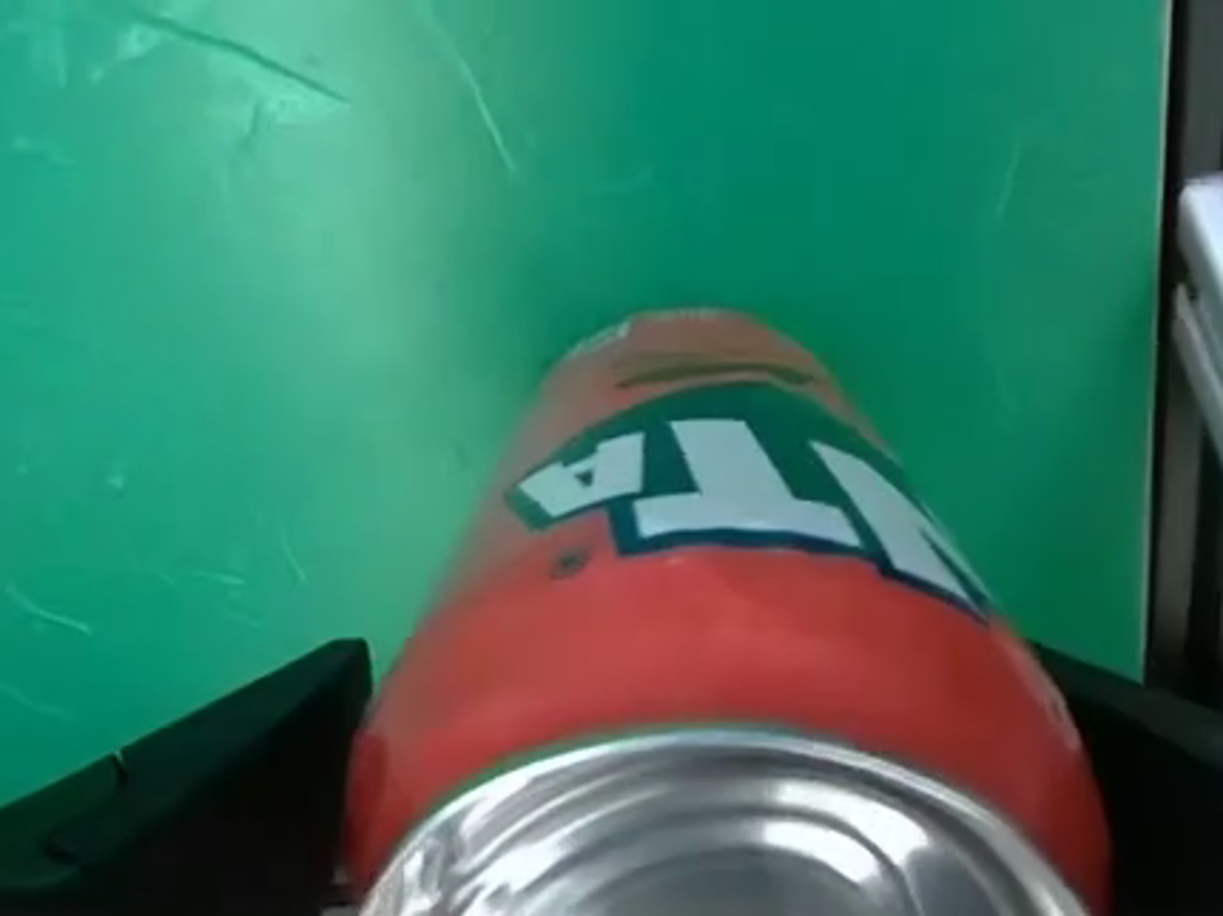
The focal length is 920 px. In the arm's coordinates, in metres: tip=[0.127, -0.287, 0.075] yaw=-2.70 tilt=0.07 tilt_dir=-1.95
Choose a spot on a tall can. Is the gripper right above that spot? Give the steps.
Tall can: pixel (721, 795)
Where the gripper would land: (680, 680)
Offset right in the picture ~ -0.003 m
Offset up in the picture ~ 0.014 m (as if seen from straight overhead; perspective puts the point's pixel below the landing spot)
Picture right, in the arm's axes = (cos(yaw), sin(yaw)) = (cos(-2.70), sin(-2.70)) = (-0.904, -0.427)
Picture up, in the arm's axes = (-sin(yaw), cos(yaw)) = (0.427, -0.904)
Move = offset right * picture right + offset up * picture up = -0.003 * (-0.904, -0.427) + 0.014 * (0.427, -0.904) = (0.009, -0.011) m
New position = tip + move = (0.127, -0.287) + (0.009, -0.011) = (0.136, -0.298) m
Distance to move = sqrt(0.009**2 + (-0.011)**2) = 0.014 m
Lined up (within 0.02 m)? 0.014 < 0.02, so yes
